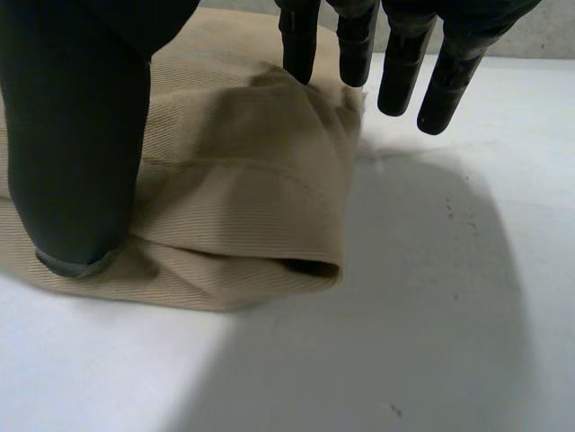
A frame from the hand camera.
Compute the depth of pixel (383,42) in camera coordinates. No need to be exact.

It's roughly 0.60 metres from the lens.

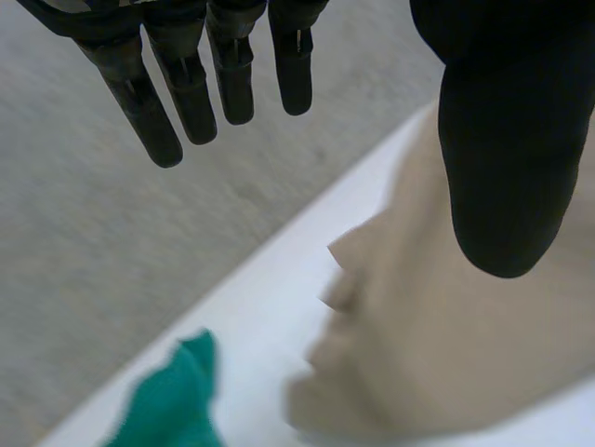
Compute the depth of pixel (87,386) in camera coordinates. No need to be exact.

It's roughly 0.60 metres from the lens.

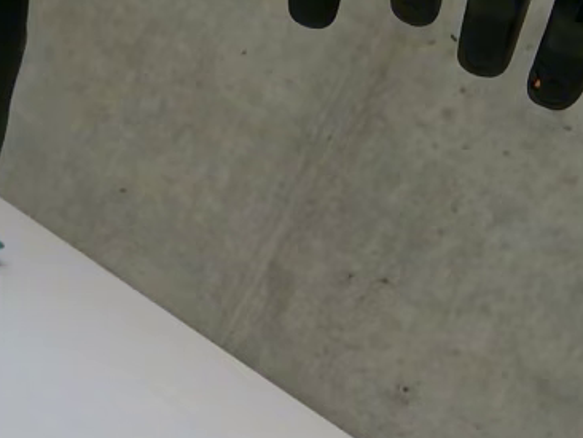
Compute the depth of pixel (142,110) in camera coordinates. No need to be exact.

It's roughly 0.79 metres from the lens.

